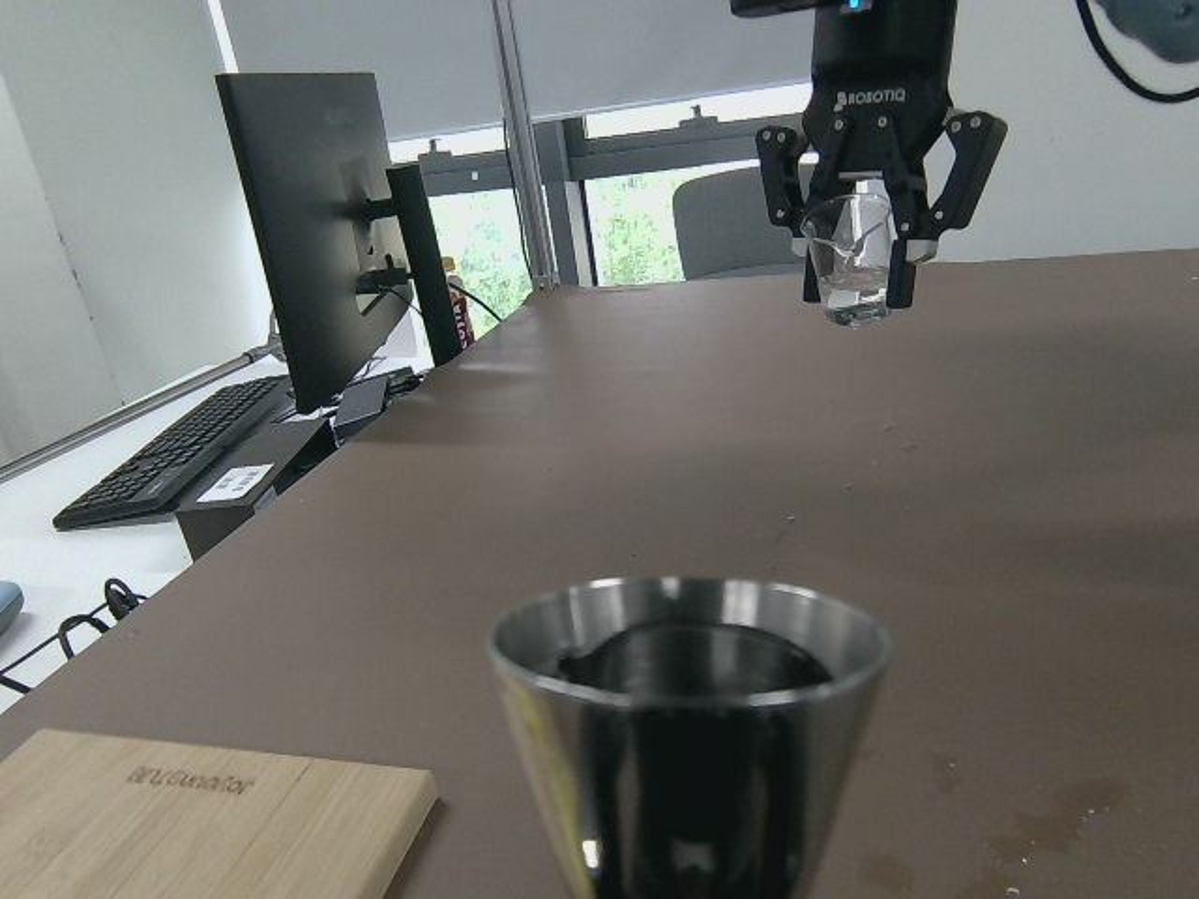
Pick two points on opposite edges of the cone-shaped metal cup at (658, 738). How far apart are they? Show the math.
Physical size ≈ 3.8 cm
Opposite edges: (516, 738), (857, 738)
Size in the image = 857 - 516 = 341 px
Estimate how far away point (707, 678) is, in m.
0.12
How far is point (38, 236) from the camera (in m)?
2.00
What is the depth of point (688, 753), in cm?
8.7
